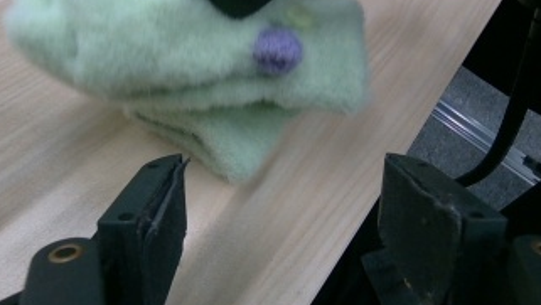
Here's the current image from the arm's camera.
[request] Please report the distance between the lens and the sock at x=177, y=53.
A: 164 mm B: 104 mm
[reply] B
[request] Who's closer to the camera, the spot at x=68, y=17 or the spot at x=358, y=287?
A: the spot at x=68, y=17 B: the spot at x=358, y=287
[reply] A
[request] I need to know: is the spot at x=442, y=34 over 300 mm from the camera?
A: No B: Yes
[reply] A
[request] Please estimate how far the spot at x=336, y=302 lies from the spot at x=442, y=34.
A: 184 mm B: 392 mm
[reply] A
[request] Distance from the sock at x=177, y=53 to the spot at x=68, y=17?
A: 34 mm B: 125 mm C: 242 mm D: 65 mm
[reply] A
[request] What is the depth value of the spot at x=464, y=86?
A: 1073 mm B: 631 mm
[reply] A
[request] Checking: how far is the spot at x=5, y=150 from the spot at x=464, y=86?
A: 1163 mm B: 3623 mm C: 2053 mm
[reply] A
